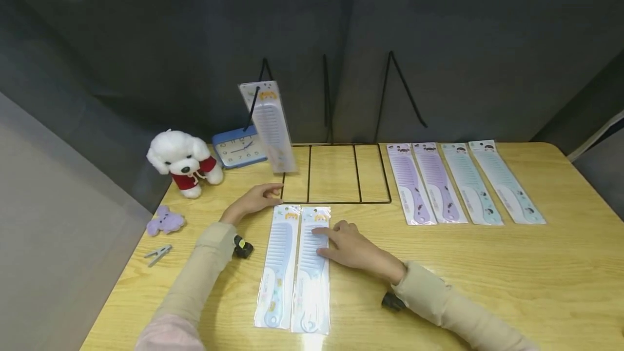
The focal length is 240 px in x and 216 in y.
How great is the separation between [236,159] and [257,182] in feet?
0.310

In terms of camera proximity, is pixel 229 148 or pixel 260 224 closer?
pixel 260 224

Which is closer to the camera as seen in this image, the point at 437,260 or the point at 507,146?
the point at 437,260

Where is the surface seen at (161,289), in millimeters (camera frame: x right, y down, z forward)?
(-280, 251, 470)

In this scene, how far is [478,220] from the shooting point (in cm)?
49.3

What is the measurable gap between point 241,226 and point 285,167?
18.0 cm

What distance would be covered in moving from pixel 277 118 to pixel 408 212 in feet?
1.157

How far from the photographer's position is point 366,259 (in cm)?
36.4

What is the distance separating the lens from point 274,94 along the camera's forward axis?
0.417 m

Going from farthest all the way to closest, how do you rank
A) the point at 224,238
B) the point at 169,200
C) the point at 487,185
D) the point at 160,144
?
the point at 169,200
the point at 487,185
the point at 160,144
the point at 224,238

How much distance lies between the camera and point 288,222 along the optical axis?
526 mm

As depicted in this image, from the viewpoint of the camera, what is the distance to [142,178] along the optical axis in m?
0.553

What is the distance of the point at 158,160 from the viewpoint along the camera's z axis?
19.22 inches

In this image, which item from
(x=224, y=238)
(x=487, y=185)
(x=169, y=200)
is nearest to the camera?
(x=224, y=238)

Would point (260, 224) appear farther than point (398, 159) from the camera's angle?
No

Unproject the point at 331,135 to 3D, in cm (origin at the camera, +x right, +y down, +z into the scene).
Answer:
(7.5, -11.7, 64.5)

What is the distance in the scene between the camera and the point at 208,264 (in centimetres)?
39.7

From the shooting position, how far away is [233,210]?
1.575ft

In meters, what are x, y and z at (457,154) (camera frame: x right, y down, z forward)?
(0.399, -0.057, 0.618)

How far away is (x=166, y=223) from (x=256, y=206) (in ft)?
0.703

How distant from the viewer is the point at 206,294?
38.5cm

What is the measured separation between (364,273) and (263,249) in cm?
20.6

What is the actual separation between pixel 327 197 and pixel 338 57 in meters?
0.322
